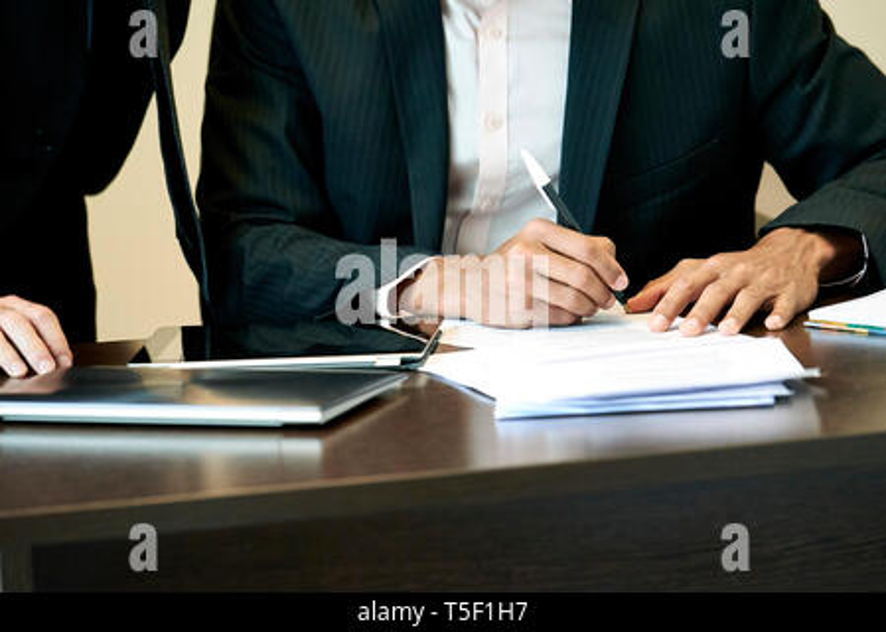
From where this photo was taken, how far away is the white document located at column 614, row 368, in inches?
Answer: roughly 44.7 inches
